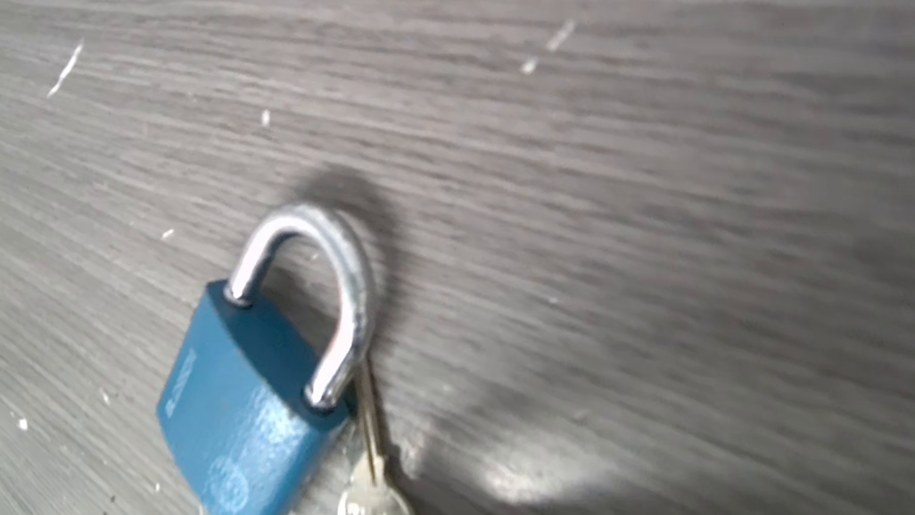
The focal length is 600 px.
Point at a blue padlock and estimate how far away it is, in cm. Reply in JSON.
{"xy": [256, 402], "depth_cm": 10.8}
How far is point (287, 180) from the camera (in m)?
0.119
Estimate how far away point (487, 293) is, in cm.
9.3
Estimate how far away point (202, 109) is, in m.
0.133
